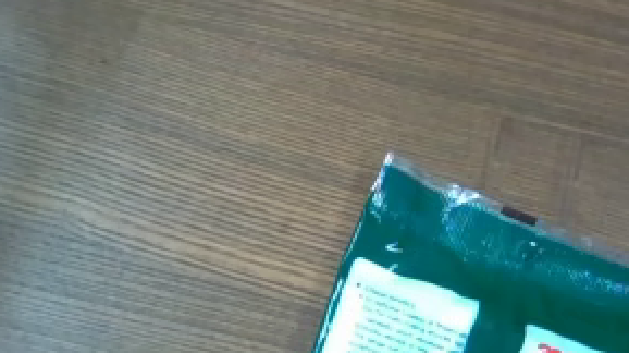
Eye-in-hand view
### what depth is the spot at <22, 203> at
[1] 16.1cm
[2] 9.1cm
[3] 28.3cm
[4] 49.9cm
3

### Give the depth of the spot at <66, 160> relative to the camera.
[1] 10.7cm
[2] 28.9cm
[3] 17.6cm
2

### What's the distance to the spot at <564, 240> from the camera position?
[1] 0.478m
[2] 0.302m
2

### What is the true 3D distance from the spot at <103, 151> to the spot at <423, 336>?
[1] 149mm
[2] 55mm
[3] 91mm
1

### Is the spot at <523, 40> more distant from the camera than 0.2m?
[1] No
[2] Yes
2

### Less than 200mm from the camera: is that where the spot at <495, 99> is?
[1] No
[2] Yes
1

